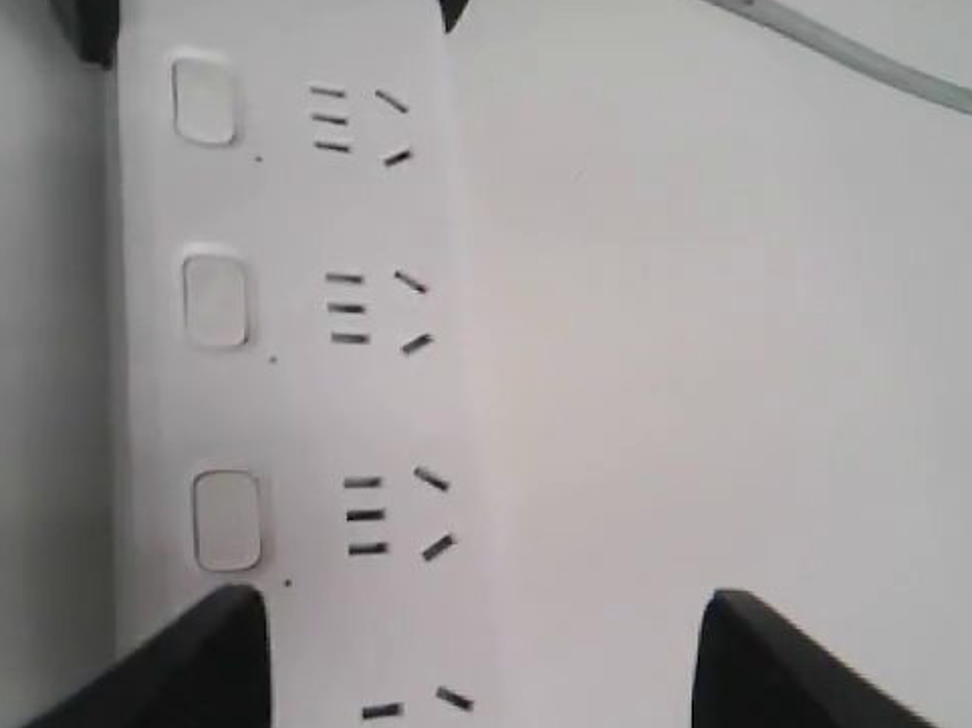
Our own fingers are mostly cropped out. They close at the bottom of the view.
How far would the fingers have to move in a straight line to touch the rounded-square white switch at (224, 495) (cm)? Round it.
7cm
